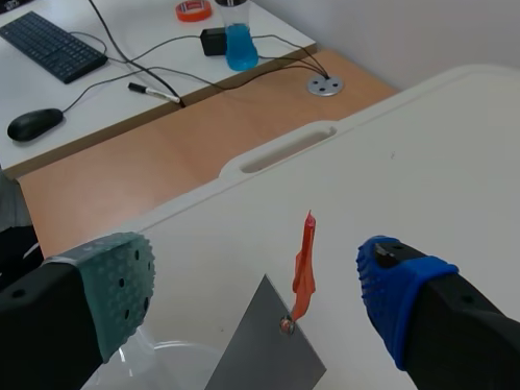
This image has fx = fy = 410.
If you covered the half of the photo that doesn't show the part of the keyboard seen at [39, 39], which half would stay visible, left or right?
left

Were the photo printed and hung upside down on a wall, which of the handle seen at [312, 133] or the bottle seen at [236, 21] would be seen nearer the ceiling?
the handle

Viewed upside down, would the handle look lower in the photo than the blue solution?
no

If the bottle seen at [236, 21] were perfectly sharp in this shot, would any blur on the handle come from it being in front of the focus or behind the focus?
in front of the focus

